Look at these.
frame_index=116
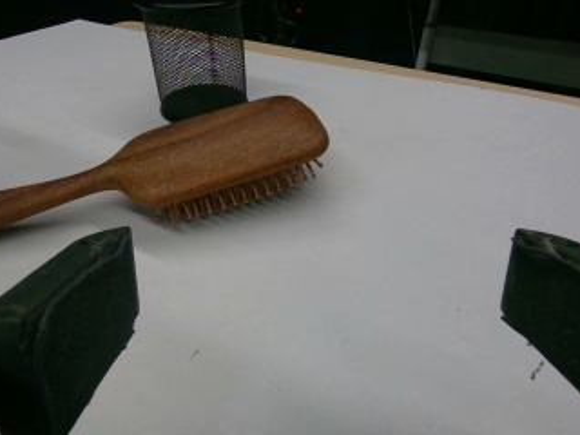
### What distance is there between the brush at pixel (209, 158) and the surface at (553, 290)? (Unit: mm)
About 189 millimetres.

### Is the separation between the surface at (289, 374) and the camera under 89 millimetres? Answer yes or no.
no

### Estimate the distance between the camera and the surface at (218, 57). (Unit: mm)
Maybe 314 millimetres.

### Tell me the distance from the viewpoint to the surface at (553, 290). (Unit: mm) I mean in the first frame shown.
Roughly 73 millimetres from the viewpoint.

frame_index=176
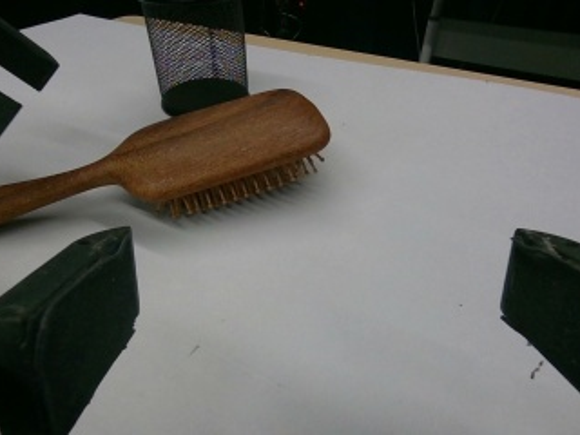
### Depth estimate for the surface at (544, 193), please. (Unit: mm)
Maybe 266 millimetres.

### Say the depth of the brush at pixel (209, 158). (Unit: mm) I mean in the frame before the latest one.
Depth: 229 millimetres.

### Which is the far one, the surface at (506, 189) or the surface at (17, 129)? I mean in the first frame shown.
The surface at (17, 129) is deeper.

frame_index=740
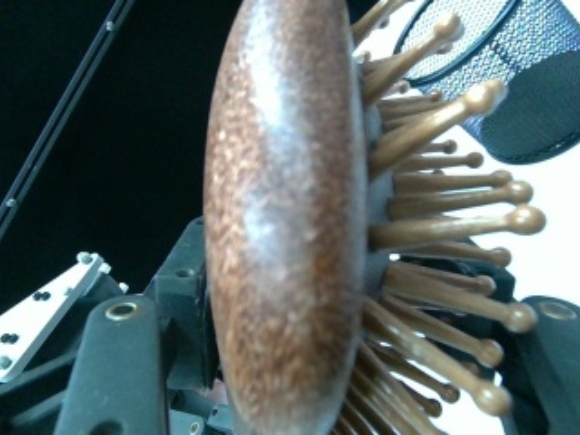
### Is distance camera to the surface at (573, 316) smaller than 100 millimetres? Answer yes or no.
yes

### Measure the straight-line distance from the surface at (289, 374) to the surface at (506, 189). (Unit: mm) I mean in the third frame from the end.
About 204 millimetres.

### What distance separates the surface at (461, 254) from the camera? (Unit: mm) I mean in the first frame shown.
229 millimetres, roughly.

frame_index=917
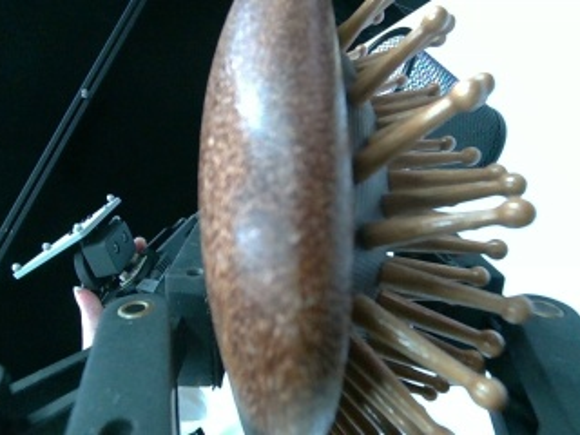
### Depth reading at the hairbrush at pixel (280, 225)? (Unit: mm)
That's 51 millimetres.

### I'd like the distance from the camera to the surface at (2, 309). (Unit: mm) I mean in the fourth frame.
Its depth is about 1094 millimetres.

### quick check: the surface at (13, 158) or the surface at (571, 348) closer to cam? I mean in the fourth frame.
Pretty sure it's the surface at (571, 348).

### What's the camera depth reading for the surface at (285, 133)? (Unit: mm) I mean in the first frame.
Roughly 241 millimetres from the viewpoint.

